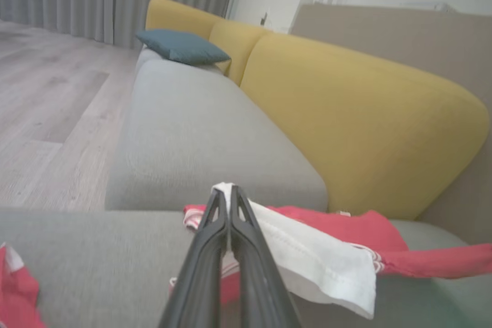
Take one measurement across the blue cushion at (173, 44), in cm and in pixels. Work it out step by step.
Real size ≈ 63.7 cm
Opposite edges: (136, 35), (230, 59)
Size in pixels = sqrt((230 - 136)^2 + (59 - 35)^2) = 97 px
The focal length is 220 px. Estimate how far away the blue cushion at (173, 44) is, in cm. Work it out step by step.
Depth = focal length * real size / size in pixels = 220 * 63.7 / 97 = 144.5 cm
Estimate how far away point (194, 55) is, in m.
1.369
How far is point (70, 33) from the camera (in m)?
2.705
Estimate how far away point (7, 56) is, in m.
1.568
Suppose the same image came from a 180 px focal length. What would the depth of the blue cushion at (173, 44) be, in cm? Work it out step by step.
Depth = focal length * real size / size in pixels = 180 * 63.7 / 97 = 118.2 cm
